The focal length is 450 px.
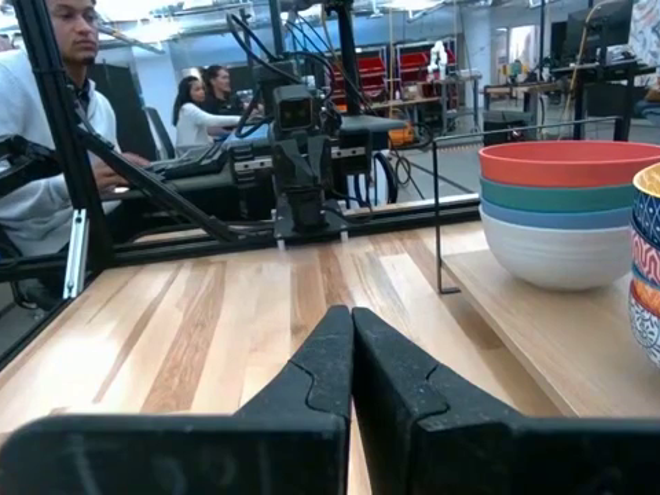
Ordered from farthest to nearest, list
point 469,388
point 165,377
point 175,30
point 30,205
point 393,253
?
point 175,30, point 30,205, point 393,253, point 165,377, point 469,388

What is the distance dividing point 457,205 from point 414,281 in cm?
30.7

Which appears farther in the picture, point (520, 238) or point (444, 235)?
point (444, 235)

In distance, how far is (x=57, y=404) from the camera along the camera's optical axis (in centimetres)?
40.4

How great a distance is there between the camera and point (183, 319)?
0.546 m

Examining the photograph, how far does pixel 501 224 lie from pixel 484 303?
73 mm

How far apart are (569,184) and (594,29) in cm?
536.6

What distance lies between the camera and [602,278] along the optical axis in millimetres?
385

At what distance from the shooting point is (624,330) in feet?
1.156

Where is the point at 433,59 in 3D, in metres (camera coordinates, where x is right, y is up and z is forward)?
(1.076, 1.956, 4.728)

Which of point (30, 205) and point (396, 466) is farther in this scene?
point (30, 205)

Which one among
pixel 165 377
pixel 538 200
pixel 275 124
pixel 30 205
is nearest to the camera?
pixel 538 200

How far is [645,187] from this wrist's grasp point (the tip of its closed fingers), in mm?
255

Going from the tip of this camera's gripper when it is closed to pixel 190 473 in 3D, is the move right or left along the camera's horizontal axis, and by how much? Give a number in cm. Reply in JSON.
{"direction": "left", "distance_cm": 1.7}

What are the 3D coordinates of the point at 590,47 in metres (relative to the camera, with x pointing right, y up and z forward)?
(2.641, 2.033, 4.663)

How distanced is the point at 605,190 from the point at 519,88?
16.942ft

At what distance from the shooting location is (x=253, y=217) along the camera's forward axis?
112.7 cm

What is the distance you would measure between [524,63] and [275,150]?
5.110 m

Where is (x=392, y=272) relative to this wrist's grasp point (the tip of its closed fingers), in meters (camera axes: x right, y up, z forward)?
(0.078, -0.015, 0.502)

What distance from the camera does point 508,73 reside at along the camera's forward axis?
193.66 inches

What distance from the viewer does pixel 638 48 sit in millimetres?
4415

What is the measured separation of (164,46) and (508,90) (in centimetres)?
358.1

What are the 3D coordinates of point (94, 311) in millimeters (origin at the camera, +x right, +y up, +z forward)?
(-323, -88, 597)

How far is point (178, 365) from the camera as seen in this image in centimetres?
45.0

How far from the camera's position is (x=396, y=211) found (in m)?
0.844

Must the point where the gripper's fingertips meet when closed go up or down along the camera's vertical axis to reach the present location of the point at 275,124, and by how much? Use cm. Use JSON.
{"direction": "up", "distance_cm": 18.2}
